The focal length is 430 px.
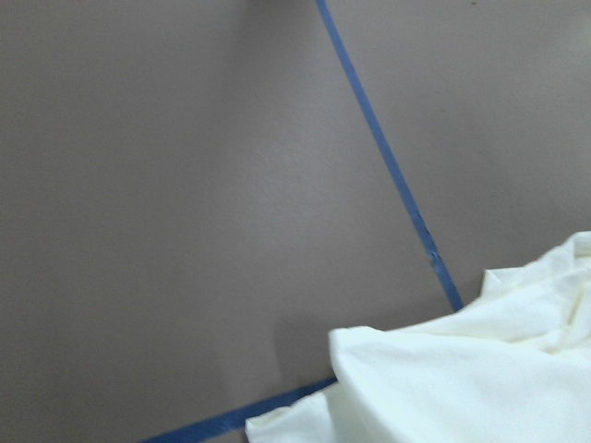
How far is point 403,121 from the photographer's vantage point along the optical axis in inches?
14.25

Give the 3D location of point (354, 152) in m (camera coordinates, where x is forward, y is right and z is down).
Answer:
(0.333, 0.045, -0.055)

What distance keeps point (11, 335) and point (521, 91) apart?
0.461 meters

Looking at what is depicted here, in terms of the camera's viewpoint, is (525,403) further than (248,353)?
Yes

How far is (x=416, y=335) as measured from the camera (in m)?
0.265

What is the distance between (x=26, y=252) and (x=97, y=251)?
0.120 feet

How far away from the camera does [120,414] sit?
8.50 inches

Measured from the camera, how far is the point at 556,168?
388mm

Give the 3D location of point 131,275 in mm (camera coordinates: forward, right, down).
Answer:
(248, -95, 30)

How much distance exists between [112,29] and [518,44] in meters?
0.402

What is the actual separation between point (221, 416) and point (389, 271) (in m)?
0.141

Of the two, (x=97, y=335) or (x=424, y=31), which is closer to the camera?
(x=97, y=335)

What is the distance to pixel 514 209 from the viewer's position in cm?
35.2

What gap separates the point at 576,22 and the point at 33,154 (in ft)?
1.937

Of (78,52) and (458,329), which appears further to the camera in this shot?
(78,52)

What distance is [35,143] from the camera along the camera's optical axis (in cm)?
26.9

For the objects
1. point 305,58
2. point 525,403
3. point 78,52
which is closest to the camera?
point 525,403

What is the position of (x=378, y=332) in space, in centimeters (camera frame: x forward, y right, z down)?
(25.9, 5.0, 6.6)

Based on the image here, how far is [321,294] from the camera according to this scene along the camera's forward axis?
273 millimetres

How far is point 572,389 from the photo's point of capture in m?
0.279

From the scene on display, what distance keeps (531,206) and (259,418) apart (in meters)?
0.278

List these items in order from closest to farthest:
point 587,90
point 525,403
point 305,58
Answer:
1. point 525,403
2. point 305,58
3. point 587,90

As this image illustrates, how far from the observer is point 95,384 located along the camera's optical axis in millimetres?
219
